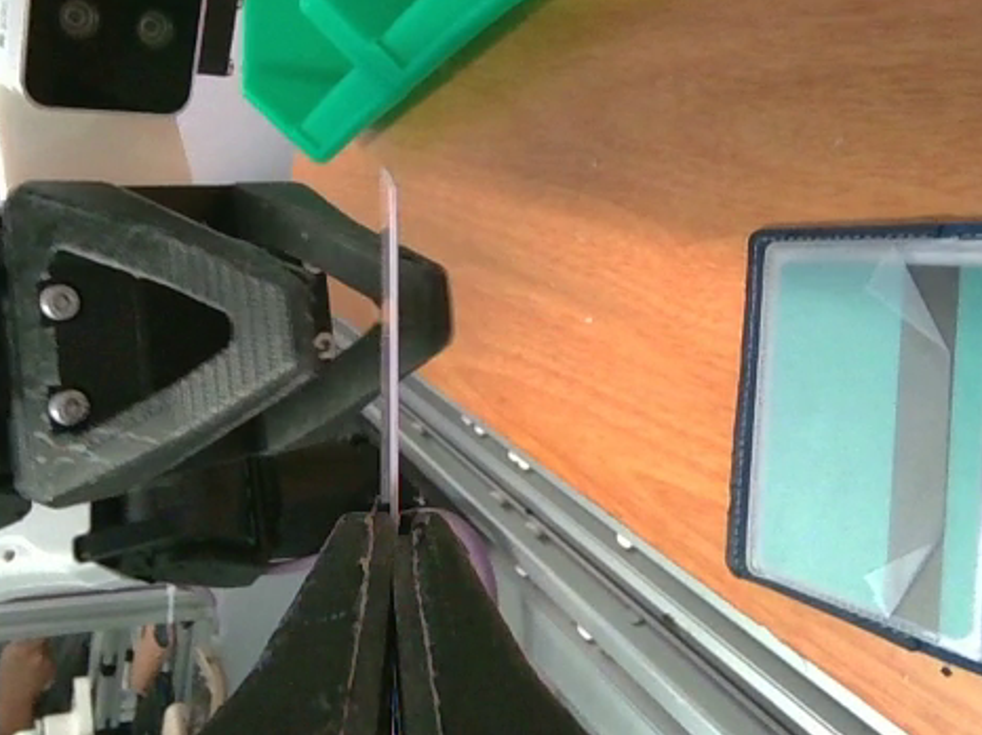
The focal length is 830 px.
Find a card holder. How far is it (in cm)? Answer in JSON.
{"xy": [902, 466], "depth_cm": 19.9}
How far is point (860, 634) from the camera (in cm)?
21.5
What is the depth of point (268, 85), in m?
0.506
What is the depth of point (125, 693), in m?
1.170
